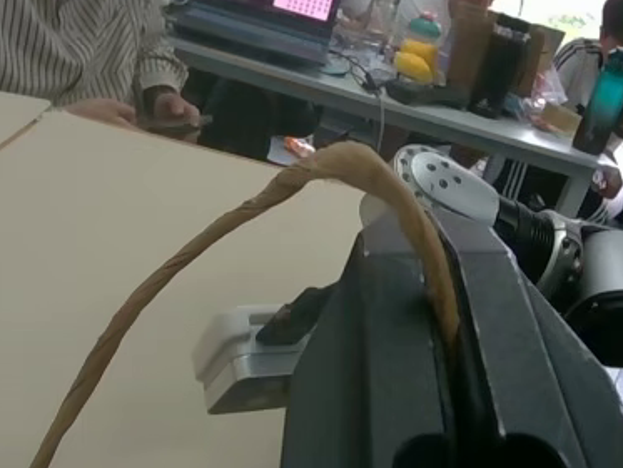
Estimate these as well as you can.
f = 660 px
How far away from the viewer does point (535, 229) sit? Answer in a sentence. Looking through the camera, point (535, 229) is about 39.7 cm away.
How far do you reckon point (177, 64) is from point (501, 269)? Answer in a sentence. Measured in 3D, the distance from point (177, 64) to point (501, 269) is 110.3 cm.
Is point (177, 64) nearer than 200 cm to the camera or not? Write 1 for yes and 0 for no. 1
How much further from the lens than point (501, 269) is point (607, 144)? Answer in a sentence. The additional distance from the camera to point (607, 144), beyond point (501, 269), is 119.3 cm.
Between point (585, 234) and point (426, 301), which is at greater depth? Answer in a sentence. Comparing how far point (585, 234) and point (426, 301) are from the camera, the farther is point (585, 234).
